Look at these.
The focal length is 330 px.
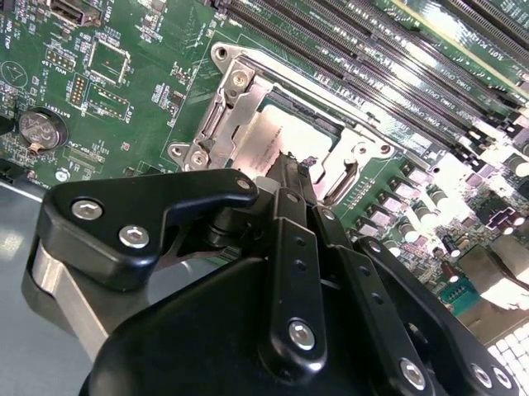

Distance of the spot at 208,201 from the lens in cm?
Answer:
About 9.8 cm.
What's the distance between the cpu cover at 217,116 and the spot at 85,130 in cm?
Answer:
About 7.3 cm.
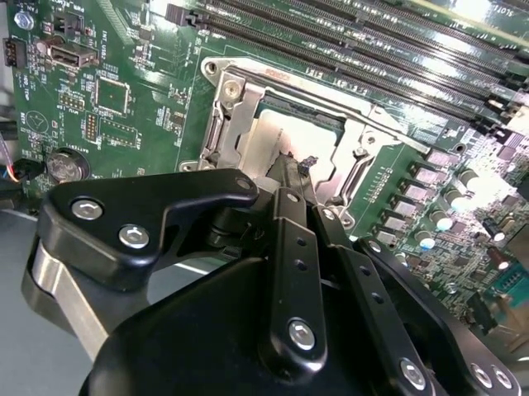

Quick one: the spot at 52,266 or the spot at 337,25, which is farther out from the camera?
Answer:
The spot at 337,25.
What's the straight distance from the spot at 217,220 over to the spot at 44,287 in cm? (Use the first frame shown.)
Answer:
About 5.0 cm.
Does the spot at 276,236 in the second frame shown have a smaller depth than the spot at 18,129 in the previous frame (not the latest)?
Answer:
Yes.
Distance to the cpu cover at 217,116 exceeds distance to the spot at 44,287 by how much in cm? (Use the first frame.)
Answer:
About 8.3 cm.
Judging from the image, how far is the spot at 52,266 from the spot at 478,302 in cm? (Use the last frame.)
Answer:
About 22.9 cm.
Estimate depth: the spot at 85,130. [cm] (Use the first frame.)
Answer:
About 17.2 cm.
